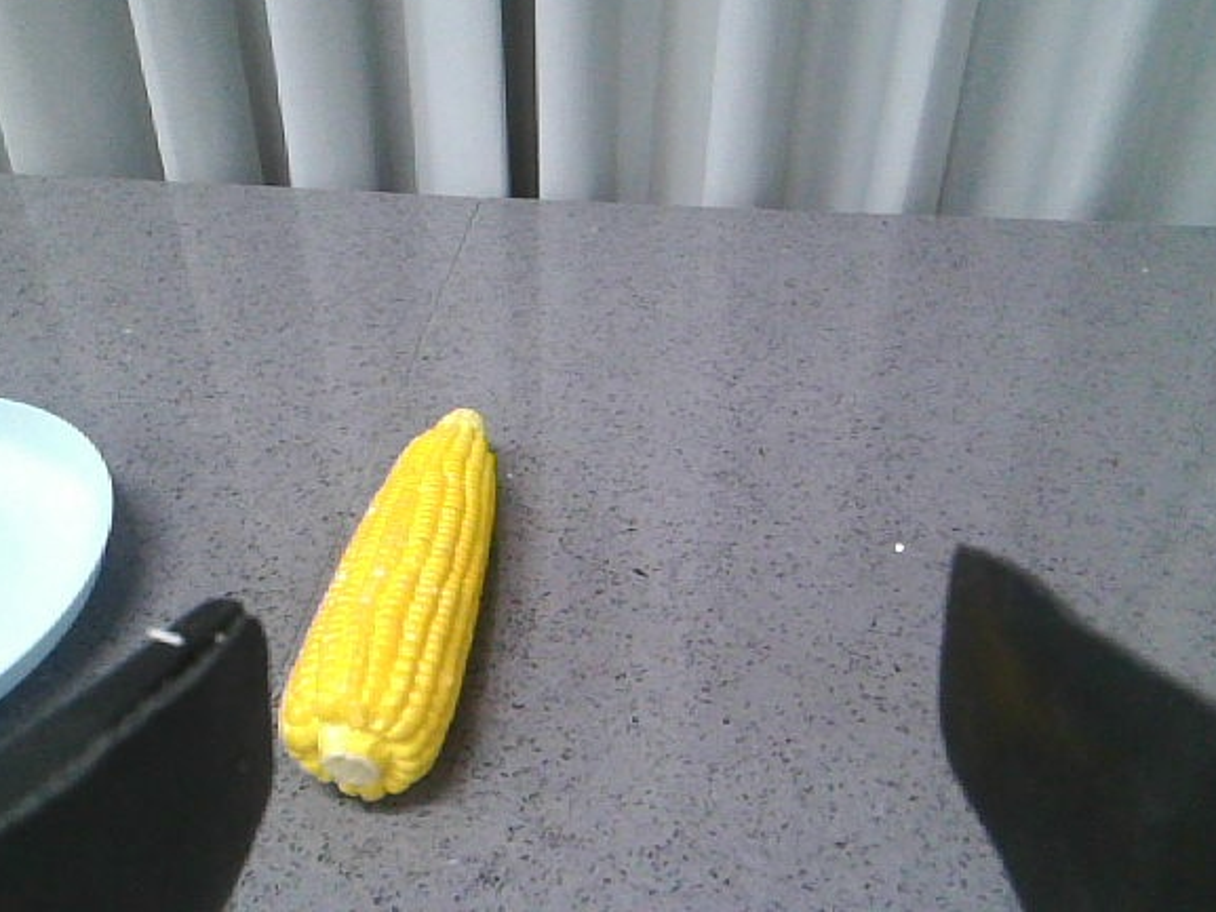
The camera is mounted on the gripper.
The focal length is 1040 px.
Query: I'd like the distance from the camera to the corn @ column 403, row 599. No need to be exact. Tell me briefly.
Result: The corn @ column 403, row 599 sits 13 inches from the camera.
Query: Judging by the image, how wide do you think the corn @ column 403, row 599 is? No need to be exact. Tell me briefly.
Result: The corn @ column 403, row 599 has a width of 2 inches.
